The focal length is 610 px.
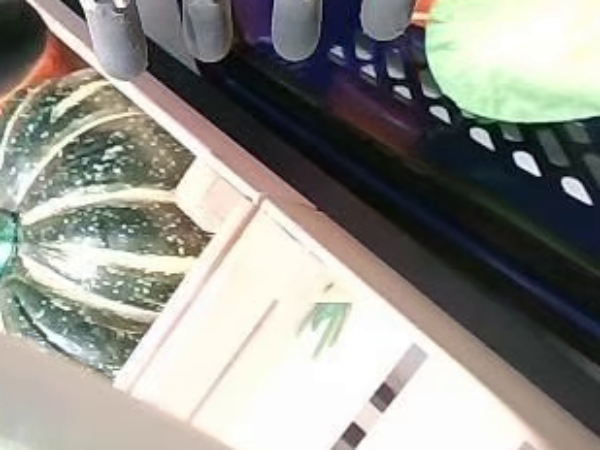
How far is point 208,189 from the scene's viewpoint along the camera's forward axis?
312 millimetres

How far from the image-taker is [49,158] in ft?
1.178

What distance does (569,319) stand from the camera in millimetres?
282

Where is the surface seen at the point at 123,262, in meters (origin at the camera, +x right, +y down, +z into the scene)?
(-0.095, 0.020, 0.326)

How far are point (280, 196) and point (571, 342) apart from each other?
141 mm

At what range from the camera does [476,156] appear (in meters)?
0.350

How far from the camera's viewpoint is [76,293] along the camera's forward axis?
33.6 centimetres

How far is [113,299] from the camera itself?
0.327 m

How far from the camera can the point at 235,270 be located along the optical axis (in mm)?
290

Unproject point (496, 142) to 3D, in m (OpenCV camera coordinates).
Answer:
(0.109, -0.047, 0.356)

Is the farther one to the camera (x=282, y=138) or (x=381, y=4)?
(x=282, y=138)

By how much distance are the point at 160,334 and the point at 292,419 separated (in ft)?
0.481

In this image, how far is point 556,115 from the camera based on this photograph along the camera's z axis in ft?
1.054

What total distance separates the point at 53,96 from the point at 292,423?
10.15 inches

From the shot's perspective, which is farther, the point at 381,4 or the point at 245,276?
the point at 245,276

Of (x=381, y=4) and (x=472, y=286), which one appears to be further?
(x=472, y=286)

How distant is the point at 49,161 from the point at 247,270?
15.3cm

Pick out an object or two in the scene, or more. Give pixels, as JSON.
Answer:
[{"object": "striped dark green squash", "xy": [59, 214]}, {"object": "pale wooden crate", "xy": [303, 352]}]
